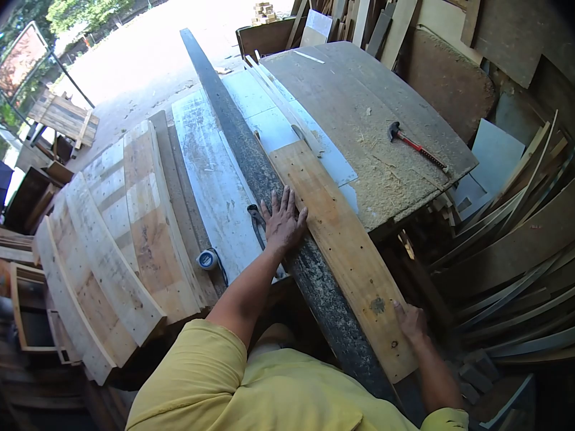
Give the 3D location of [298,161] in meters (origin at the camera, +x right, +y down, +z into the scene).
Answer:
(0.034, -0.165, 0.678)

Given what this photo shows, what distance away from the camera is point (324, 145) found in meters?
0.719

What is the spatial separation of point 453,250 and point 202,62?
6.159ft

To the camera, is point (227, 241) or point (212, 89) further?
point (212, 89)

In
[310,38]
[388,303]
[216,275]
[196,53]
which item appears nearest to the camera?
[388,303]

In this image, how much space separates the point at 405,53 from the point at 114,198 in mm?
1890

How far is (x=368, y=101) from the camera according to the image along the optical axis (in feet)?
2.616

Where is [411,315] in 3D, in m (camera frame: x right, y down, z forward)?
(0.320, 0.256, 0.470)

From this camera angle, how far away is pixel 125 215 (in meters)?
0.572

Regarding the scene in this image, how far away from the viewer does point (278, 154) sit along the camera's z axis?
27.26 inches

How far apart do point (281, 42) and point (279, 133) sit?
167.5 centimetres

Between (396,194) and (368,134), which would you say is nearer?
(396,194)

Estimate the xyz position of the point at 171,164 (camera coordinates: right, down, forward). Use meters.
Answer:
(-0.433, -0.192, 0.744)

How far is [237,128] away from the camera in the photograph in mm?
743

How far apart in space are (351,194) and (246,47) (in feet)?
6.084

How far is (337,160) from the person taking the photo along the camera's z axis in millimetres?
696

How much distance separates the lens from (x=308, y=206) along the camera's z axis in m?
0.620

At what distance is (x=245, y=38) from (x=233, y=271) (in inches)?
78.86

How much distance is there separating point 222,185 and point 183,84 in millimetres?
2532

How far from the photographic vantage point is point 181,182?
71.4 centimetres

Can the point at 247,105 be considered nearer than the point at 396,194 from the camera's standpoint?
No

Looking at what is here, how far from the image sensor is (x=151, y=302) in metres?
0.457

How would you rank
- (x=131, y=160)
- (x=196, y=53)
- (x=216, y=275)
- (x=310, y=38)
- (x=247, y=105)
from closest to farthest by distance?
(x=216, y=275)
(x=131, y=160)
(x=247, y=105)
(x=196, y=53)
(x=310, y=38)
